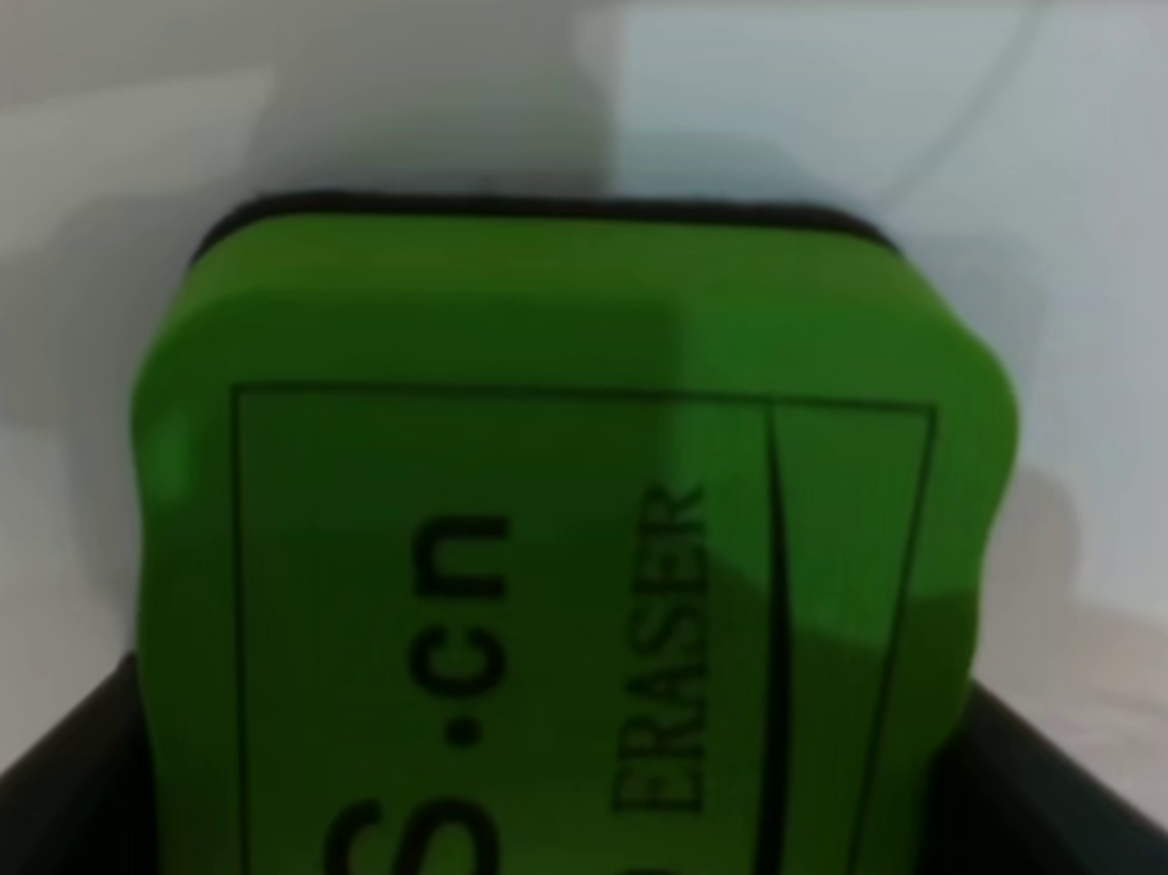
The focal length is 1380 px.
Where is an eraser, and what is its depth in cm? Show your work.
Position in the image: (574, 563)
Edges: (144, 549), (985, 549)
Size in pixels = 985 - 144 = 841 px
Real size: about 5.3 cm
Depth = focal length * real size / size in pixels = 1380 * 5.3 / 841 = 8.7 cm
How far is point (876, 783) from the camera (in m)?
0.095
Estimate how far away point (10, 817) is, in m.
0.084
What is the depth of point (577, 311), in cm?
8.2
